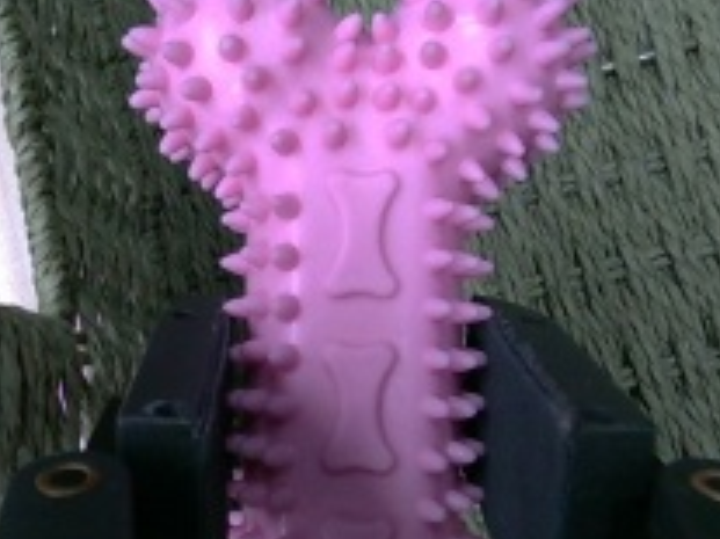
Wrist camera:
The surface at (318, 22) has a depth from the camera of 3.1in.
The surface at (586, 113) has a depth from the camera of 8.0in.
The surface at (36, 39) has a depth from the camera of 6.1in.
